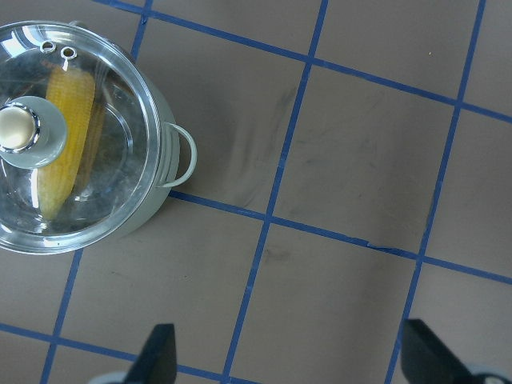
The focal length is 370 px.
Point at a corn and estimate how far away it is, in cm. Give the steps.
Location: (70, 91)
Edge pixels: (57, 214), (73, 67)
Size in the image = √((73 - 57)² + (214 - 67)²) = 148 px
Physical size ≈ 17.3 cm
Distance = focal length × physical size / size in the image = 370 × 17.3 / 148 = 43.2 cm
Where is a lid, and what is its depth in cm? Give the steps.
Location: (81, 124)
Edge pixels: (79, 247), (80, 27)
Size in the image = √((80 - 79)² + (247 - 27)²) = 220 px
Physical size ≈ 23.0 cm
Distance = focal length × physical size / size in the image = 370 × 23.0 / 220 = 38.7 cm
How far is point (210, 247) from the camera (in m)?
0.527
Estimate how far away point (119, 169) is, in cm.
44.4
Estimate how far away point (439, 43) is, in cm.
55.0
